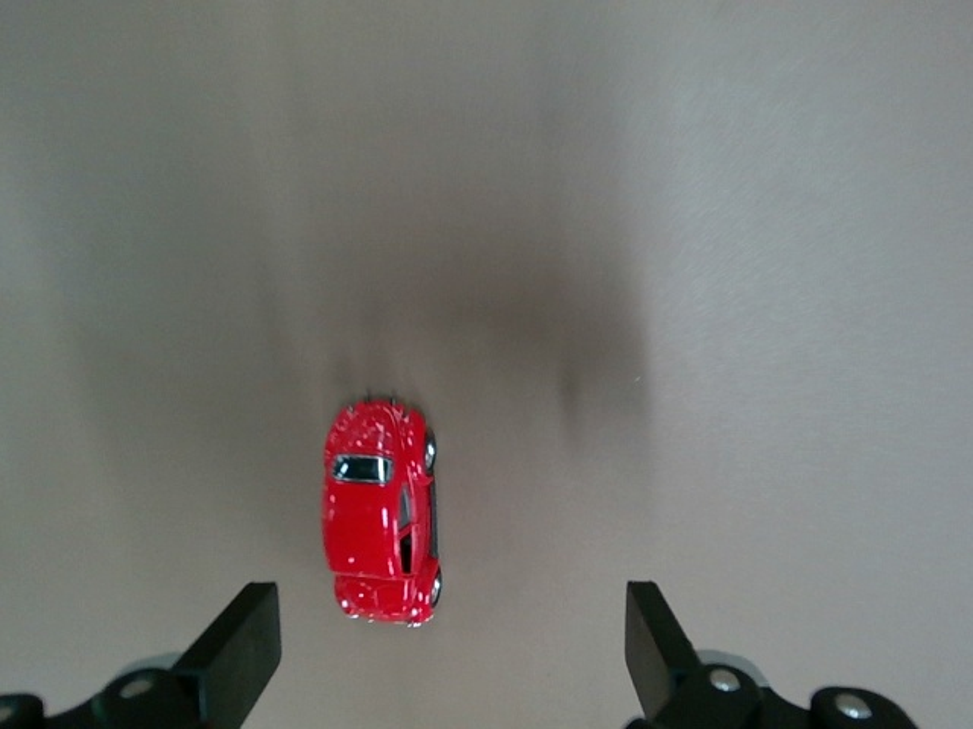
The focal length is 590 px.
<question>Does the toy at (382, 532) measure less than 28 millimetres from side to side?</question>
<answer>no</answer>
<question>In the real world, how long is the toy at (382, 532), in mm? Just the number.</question>
<answer>80</answer>
